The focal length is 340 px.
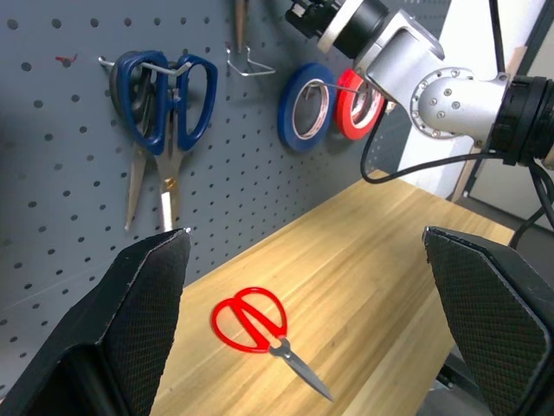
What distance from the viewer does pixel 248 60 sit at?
13.11 inches

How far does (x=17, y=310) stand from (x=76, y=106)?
18.2cm

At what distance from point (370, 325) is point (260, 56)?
0.327 meters

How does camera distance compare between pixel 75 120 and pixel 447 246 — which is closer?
pixel 447 246

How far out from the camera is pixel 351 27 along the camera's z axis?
0.904 feet

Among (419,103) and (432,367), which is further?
(432,367)

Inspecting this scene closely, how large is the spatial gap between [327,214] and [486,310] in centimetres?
51.0

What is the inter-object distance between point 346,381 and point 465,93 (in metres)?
0.291

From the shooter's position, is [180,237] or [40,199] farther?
[40,199]

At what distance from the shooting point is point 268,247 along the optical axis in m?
0.500

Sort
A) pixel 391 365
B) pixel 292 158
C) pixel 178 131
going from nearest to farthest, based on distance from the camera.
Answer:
pixel 178 131, pixel 391 365, pixel 292 158

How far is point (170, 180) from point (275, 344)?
20.9cm

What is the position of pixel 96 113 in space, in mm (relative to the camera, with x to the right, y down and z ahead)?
(-133, -72, 254)

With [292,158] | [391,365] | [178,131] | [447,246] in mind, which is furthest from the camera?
[292,158]

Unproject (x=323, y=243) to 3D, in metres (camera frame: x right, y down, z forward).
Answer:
(0.073, 0.051, 0.518)

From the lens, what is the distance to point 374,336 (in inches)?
15.56

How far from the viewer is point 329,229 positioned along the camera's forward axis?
0.547 metres

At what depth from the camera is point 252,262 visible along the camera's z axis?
0.474 m

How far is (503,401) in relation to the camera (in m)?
0.068

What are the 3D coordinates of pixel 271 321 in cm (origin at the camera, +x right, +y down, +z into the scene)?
(-0.4, 13.0, 39.9)

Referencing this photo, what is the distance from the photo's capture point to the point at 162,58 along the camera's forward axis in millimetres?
249

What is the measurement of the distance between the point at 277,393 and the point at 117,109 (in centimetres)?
29.3

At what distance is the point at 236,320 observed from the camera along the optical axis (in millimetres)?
396
